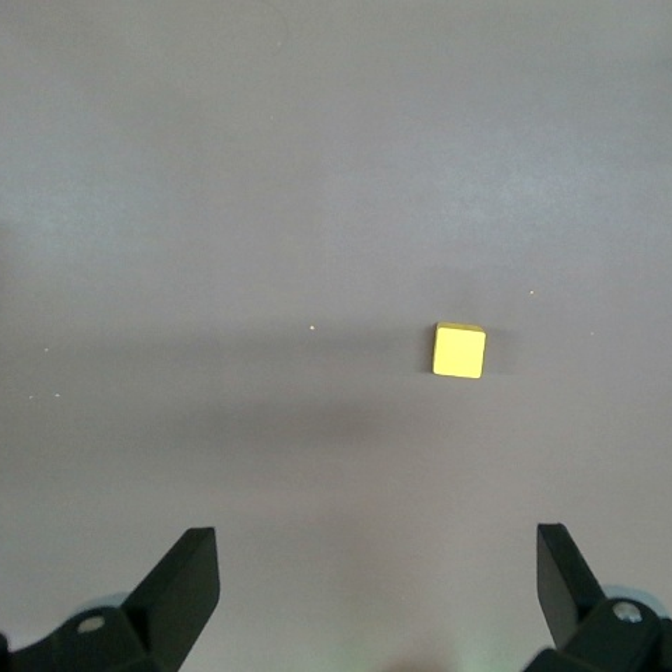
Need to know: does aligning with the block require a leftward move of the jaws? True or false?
False.

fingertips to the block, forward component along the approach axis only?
0.402 meters.

